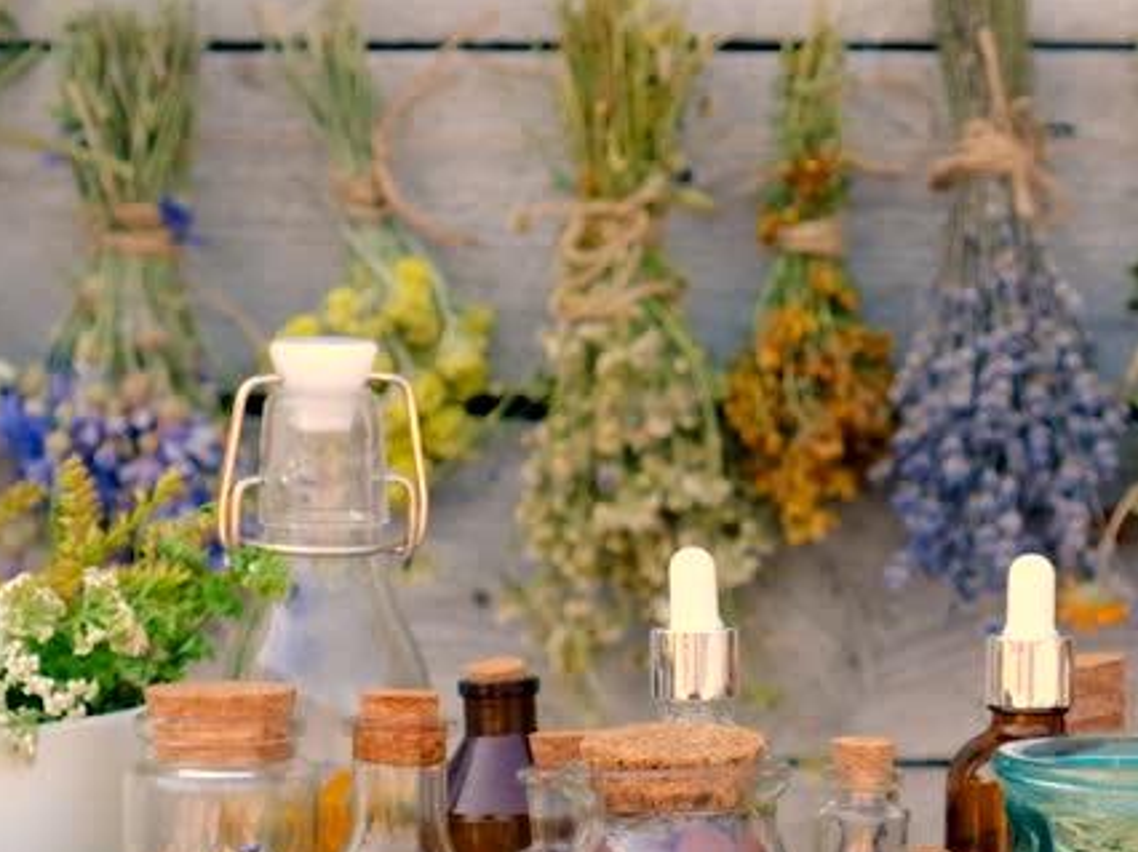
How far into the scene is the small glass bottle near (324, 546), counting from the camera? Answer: 1.13 m
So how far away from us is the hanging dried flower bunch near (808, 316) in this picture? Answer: 1.27 m
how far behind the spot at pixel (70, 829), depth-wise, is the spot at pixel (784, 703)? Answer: 0.25 m
